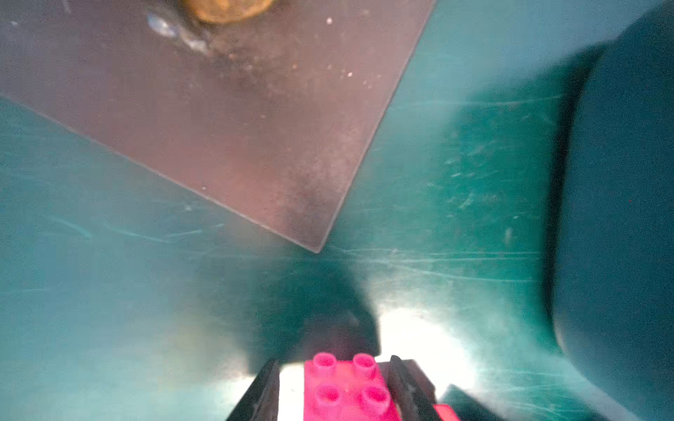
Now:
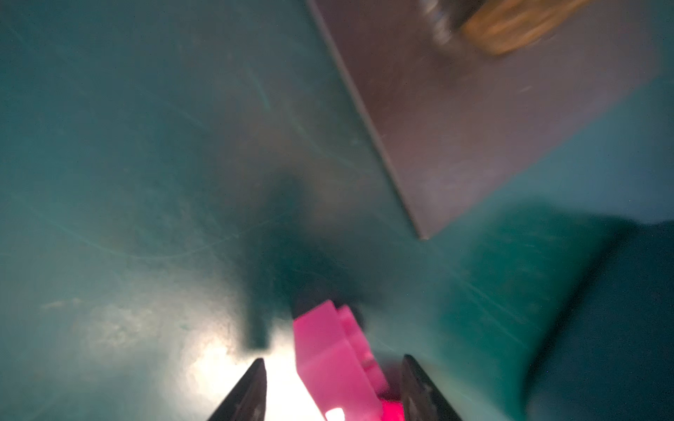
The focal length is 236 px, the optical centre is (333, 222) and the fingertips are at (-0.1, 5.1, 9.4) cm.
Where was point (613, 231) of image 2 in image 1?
[575, 72]
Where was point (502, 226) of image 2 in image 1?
[406, 178]
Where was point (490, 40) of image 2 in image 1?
[237, 14]
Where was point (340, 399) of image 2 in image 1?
out of view
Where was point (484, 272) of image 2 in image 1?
[418, 237]
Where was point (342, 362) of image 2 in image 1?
out of view
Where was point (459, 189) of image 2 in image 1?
[321, 179]
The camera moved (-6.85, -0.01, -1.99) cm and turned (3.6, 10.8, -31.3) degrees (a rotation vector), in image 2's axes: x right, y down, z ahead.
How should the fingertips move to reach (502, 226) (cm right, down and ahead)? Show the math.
Same point in image 1: (406, 178)
Lens distortion: small
Corrected for the turn = (406, 178) rotated by (-3.6, -10.8, 31.3) degrees = (369, 225)
Parallax in x = 369 - 502 = -133 px
Pixels from centre = 369 - 333 = 36 px
Depth = (focal length * move right - pixels from centre * move ahead) / parallax = (236 * (-6.85) - 36 * (-1.99)) / (-133) = (-1616.6 - (-71.64)) / (-133) = -1544.96 / (-133) = 11.6 cm
Right of the camera = (x - centre x) * depth / focal length = (502 - 333) * 11.6 / 236 = 8.3 cm
Down from the camera = (y - centre y) * depth / focal length = (226 - 222) * 11.6 / 236 = 0.2 cm
Offset = (right, down, depth) - fingertips = (8.3, 0.2, 11.6) - (-0.1, 5.1, 9.4) = (8.4, -4.9, 2.2) cm
Between the fingers? no
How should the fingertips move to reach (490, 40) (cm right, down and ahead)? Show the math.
Same point in image 1: (237, 14)
Lens distortion: small
Corrected for the turn = (237, 14) rotated by (-3.6, -10.8, 31.3) degrees = (313, -1)
Parallax in x = 313 - 490 = -177 px
Pixels from centre = 313 - 333 = -20 px
Depth = (focal length * move right - pixels from centre * move ahead) / parallax = (236 * (-6.85) - (-20) * (-1.99)) / (-177) = (-1616.6 - 39.8) / (-177) = -1656.4 / (-177) = 9.4 cm
Right of the camera: about 6.3 cm
Down from the camera: about -6.8 cm
Offset = (right, down, depth) - fingertips = (6.3, -6.8, 9.4) - (-0.1, 5.1, 9.4) = (6.4, -11.9, 0.0) cm
Between the fingers? no
